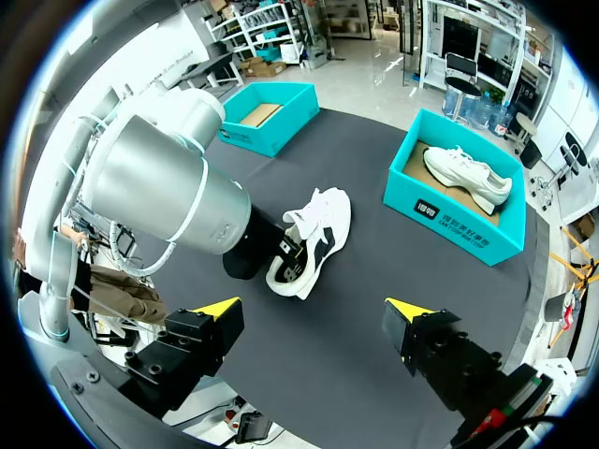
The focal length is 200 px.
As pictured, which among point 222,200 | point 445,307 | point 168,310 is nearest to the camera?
point 222,200

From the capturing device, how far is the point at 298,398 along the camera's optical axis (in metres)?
0.349

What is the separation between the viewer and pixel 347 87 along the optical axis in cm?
204.8

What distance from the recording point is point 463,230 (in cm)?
35.4

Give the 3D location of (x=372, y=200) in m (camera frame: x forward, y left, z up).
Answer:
(0.506, -0.157, 0.079)

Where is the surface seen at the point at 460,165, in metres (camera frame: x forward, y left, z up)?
(0.398, -0.393, 0.174)

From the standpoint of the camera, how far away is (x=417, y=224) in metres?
0.456

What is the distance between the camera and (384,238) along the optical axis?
0.461m

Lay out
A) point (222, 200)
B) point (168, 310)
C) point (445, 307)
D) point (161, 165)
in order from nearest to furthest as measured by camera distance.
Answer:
point (161, 165) → point (222, 200) → point (445, 307) → point (168, 310)

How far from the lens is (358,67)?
2286 millimetres

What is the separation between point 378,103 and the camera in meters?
1.811

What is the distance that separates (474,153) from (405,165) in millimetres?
245

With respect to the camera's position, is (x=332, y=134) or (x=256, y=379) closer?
(x=256, y=379)

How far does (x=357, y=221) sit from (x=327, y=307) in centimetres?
22.6

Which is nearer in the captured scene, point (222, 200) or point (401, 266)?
point (222, 200)

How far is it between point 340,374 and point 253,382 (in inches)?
9.02

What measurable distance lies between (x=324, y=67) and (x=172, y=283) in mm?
3530

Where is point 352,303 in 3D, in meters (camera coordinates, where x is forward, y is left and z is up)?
(0.420, -0.087, -0.167)

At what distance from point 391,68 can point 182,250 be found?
3.525m

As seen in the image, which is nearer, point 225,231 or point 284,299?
point 225,231

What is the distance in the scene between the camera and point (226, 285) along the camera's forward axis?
0.498 metres

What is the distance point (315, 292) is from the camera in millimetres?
447

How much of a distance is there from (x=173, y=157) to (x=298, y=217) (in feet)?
0.946
